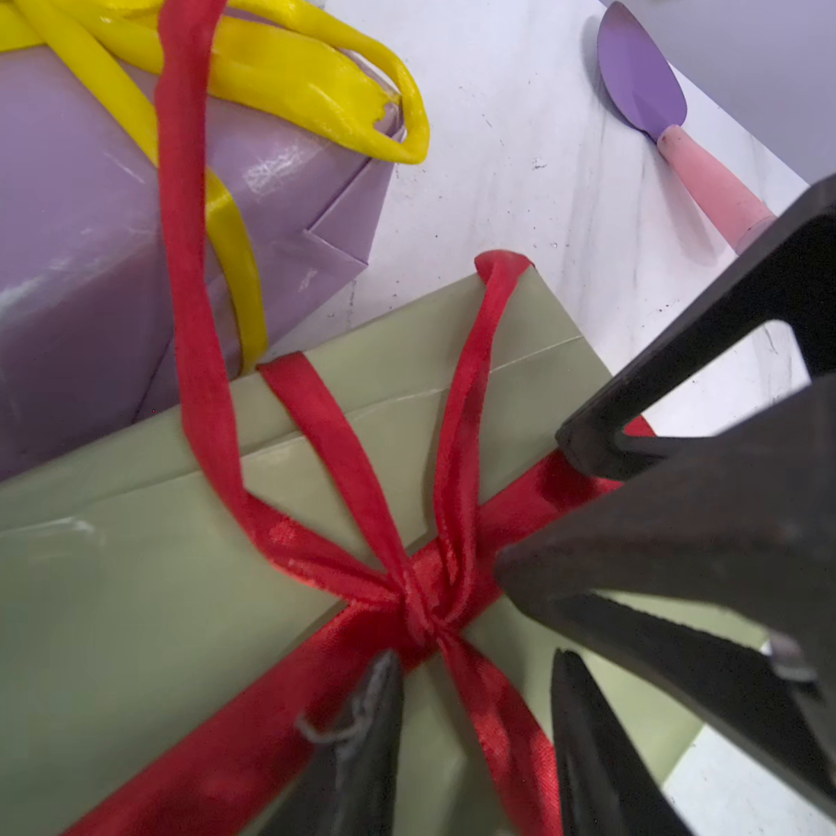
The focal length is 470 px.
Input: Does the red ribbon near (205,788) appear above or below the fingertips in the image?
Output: below
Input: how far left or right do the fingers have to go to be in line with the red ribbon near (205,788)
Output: 4.8 cm left
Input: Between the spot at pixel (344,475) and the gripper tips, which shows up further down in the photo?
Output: the gripper tips
